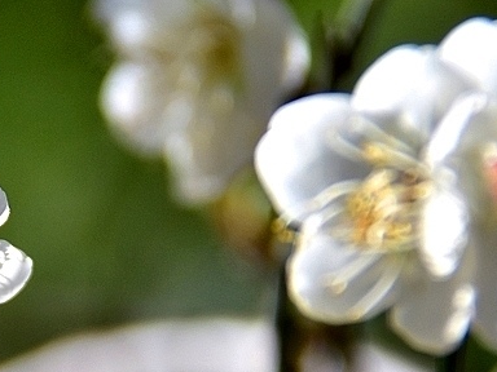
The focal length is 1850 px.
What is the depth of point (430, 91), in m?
0.166
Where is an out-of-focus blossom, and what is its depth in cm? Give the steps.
Pixel: (372, 200)
Edge pixels: (364, 74), (416, 348)
Apparent size = sqrt((416 - 364)**2 + (348 - 74)**2) = 279 px
Real size ~ 2.5 cm
Depth = focal length * real size / apparent size = 1850 * 2.5 / 279 = 16.6 cm
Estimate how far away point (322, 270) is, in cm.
16.8
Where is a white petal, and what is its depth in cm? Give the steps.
Pixel: (304, 153)
Edge pixels: (281, 213), (331, 93)
Apparent size = sqrt((331 - 281)**2 + (213 - 93)**2) = 130 px
Real size ~ 1.2 cm
Depth = focal length * real size / apparent size = 1850 * 1.2 / 130 = 17.1 cm
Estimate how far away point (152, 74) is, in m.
0.213
